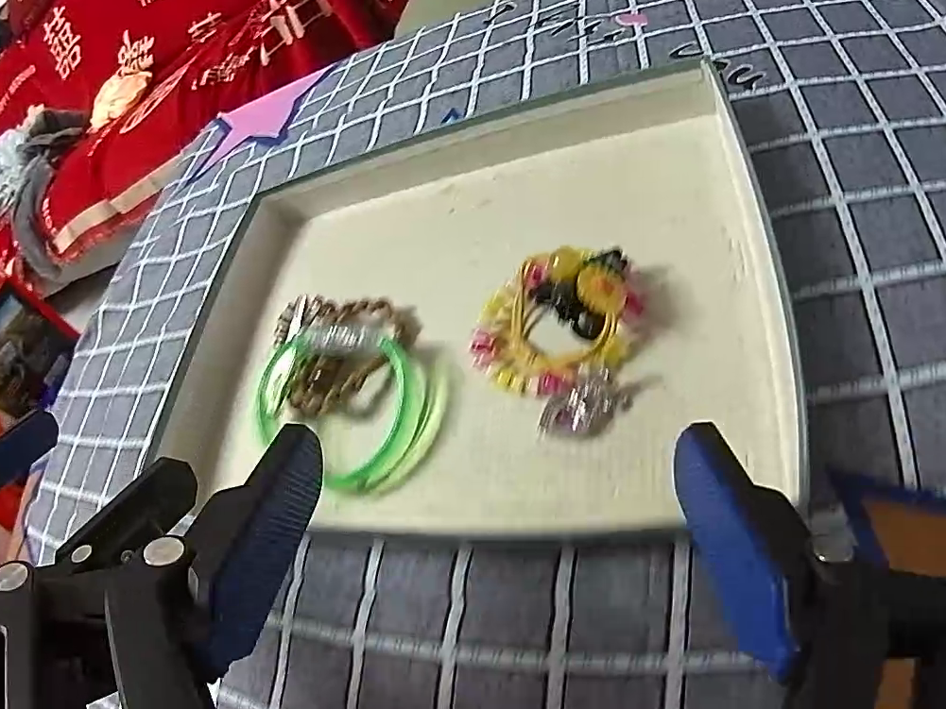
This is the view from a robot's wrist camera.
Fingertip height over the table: 8 cm
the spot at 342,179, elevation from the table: 2 cm
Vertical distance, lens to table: 19 cm
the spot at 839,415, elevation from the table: 0 cm
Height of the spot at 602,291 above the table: 3 cm
